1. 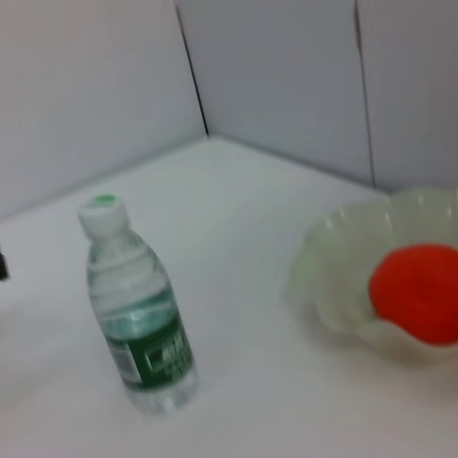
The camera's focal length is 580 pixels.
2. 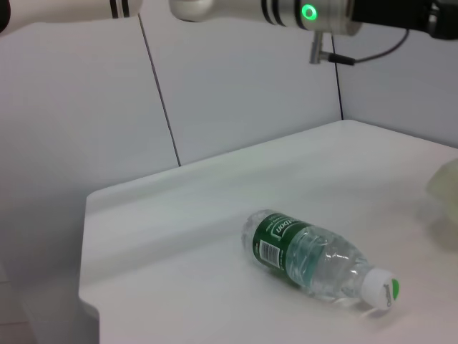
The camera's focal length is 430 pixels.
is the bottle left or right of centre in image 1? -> Left.
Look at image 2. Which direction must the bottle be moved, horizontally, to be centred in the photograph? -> Left.
